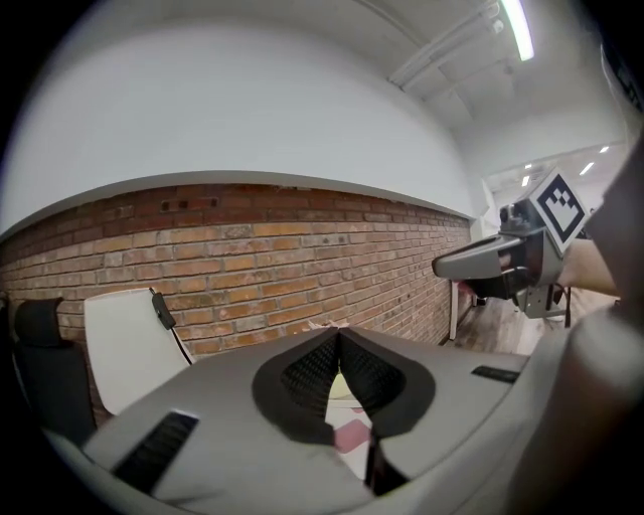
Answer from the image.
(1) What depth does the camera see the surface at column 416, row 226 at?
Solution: 100.3 cm from the camera.
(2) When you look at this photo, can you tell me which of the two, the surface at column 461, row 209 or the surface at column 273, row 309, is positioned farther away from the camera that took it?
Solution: Farther: the surface at column 461, row 209
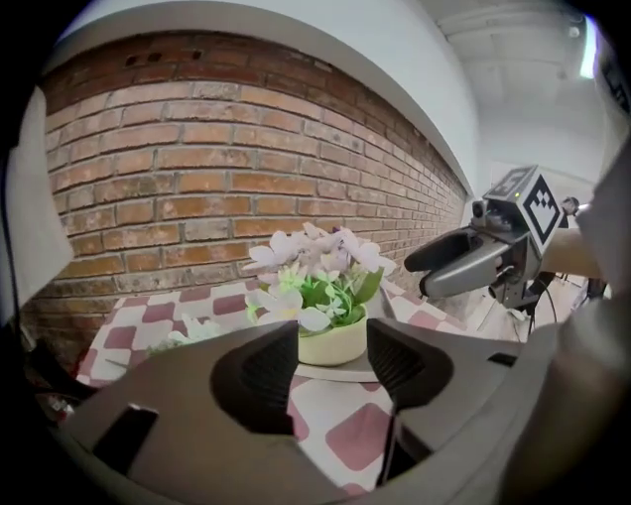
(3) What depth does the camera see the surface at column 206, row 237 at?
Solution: 31.4 cm from the camera.
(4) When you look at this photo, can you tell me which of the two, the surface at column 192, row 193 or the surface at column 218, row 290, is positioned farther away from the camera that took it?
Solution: Farther: the surface at column 218, row 290
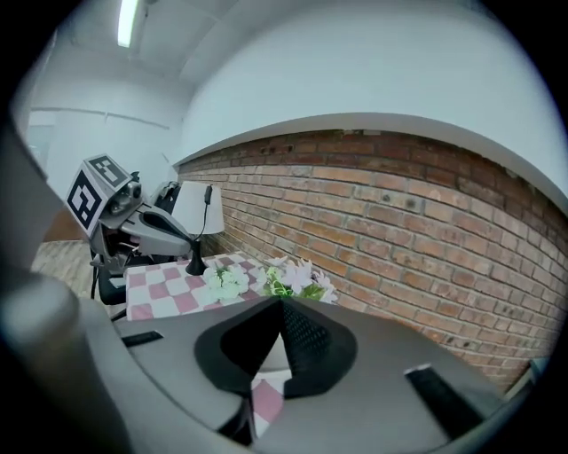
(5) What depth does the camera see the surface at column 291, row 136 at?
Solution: 57.2 cm from the camera.
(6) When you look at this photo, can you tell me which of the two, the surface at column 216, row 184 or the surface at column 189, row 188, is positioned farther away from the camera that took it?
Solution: Farther: the surface at column 216, row 184
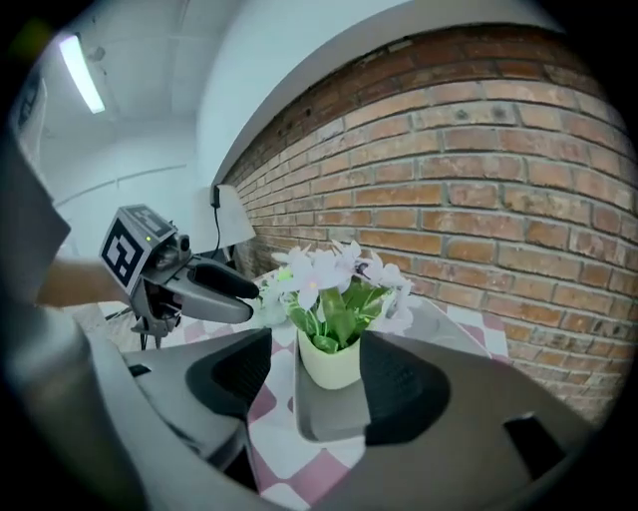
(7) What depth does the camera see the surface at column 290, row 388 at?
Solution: 18.9 cm from the camera.
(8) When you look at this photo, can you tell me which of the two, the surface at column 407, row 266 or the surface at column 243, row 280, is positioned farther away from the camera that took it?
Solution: Farther: the surface at column 407, row 266
